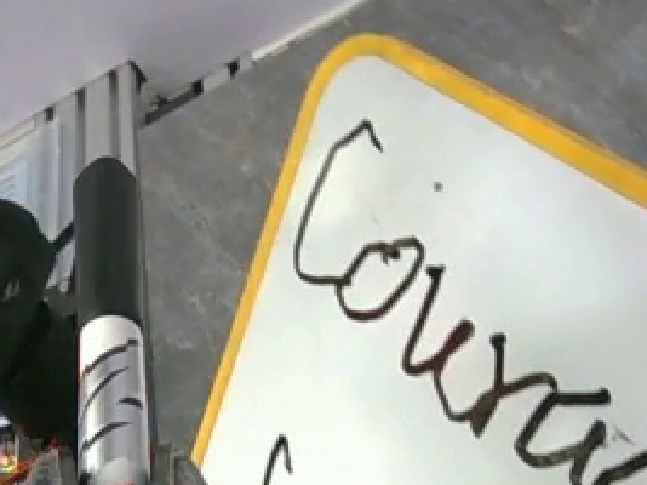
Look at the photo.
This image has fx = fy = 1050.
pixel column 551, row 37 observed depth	0.603 meters
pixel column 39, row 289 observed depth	0.505 meters
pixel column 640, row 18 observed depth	0.581 meters
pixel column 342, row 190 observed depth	0.306 meters
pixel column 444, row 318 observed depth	0.273 meters
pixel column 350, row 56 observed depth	0.305 meters
